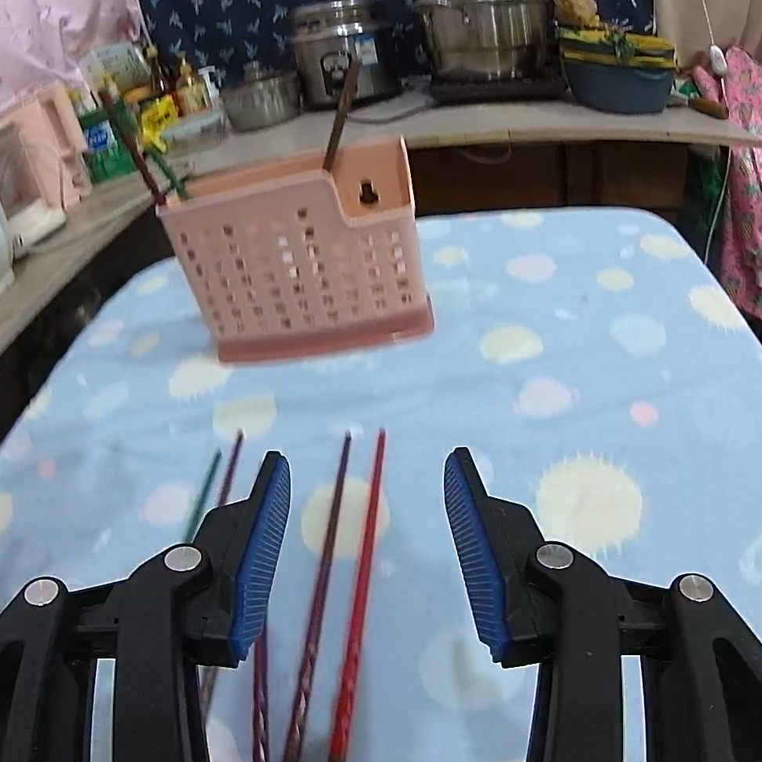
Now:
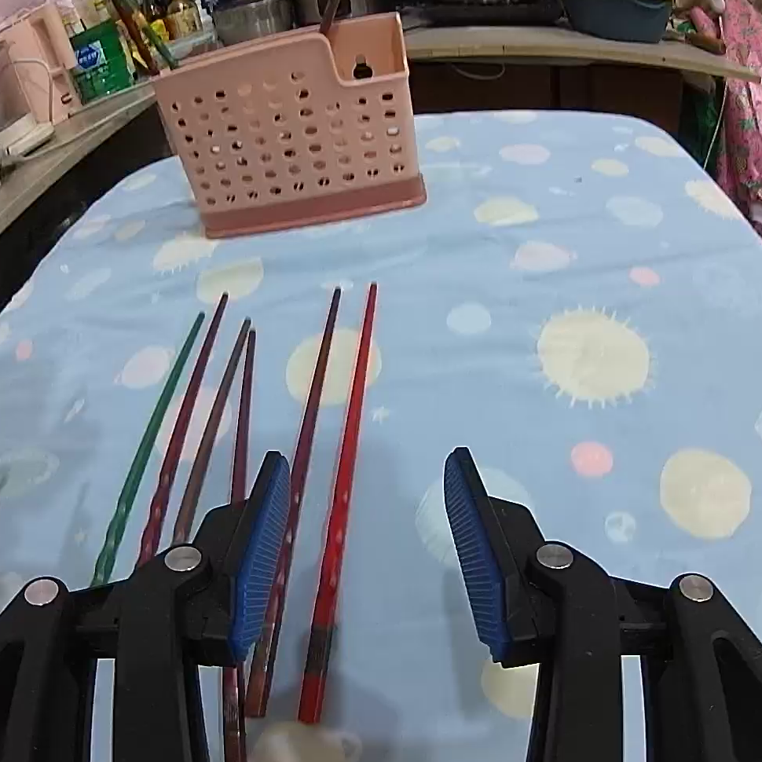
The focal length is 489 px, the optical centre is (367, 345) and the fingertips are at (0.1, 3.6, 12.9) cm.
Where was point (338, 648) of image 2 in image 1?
out of view
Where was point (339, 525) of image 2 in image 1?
[351, 675]
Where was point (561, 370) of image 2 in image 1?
[558, 520]
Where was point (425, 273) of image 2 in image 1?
[431, 419]
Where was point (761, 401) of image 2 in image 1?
[748, 536]
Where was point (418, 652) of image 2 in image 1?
[434, 750]
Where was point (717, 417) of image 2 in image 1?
[705, 556]
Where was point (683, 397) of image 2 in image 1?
[674, 538]
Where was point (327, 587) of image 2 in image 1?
[340, 728]
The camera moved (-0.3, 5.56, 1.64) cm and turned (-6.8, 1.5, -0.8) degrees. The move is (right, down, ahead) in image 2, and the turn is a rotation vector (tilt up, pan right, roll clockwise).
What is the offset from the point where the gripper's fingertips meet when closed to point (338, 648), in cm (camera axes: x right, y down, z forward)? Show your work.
Same point in image 1: out of view, so can't triangulate
Depth ≈ 15.8 cm
Right of the camera ≈ -1.1 cm
Down from the camera ≈ 11.4 cm
From the fingertips = (right, down, depth) − fingertips = (-1.1, 11.4, 15.8) − (0.1, 3.6, 12.9) = (-1.2, 7.8, 2.9) cm
Between the fingers? no
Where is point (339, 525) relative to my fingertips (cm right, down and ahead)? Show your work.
Same point in image 1: (351, 675)
Lens distortion: too large to triangulate
Depth ≈ 19.4 cm
Right of the camera ≈ -1.1 cm
Down from the camera ≈ 7.5 cm
From the fingertips = (right, down, depth) − fingertips = (-1.1, 7.5, 19.4) − (0.1, 3.6, 12.9) = (-1.2, 3.9, 6.5) cm
Between the fingers? no
